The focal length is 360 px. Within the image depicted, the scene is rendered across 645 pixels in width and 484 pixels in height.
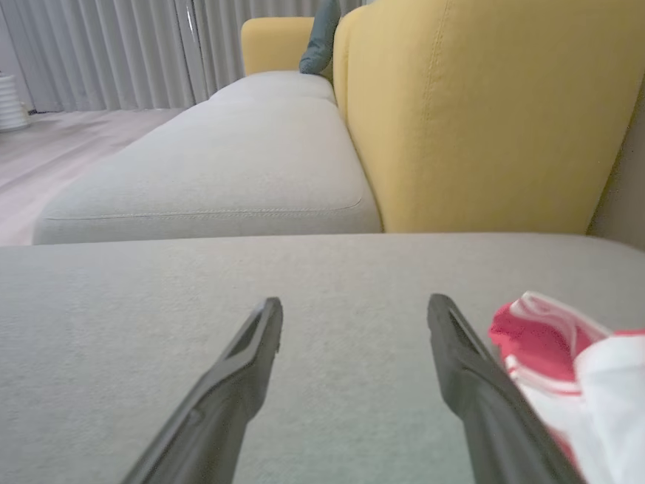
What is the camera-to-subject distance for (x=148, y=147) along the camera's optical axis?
2.661 feet

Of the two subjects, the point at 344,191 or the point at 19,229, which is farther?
the point at 19,229

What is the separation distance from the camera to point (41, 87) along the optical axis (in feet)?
11.406

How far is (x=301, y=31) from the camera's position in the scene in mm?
2479

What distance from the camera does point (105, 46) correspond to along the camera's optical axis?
3375 mm

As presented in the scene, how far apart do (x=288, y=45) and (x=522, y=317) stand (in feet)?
8.844

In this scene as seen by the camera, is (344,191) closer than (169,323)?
No

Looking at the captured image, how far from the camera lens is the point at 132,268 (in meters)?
0.345

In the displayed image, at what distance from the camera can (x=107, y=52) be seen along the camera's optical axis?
3.392m

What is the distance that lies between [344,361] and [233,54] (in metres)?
3.776

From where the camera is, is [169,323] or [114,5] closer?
[169,323]

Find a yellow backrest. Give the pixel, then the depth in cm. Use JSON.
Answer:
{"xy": [490, 108], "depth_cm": 44.8}

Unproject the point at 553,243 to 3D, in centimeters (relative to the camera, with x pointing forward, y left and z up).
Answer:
(39.6, -26.2, -0.1)

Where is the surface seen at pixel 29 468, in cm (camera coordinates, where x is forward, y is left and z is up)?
(17.4, 14.5, -11.1)

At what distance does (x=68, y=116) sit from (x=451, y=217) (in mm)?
3875

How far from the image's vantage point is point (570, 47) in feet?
1.377

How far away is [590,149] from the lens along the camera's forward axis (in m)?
0.473

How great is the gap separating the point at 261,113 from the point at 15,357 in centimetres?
96.2
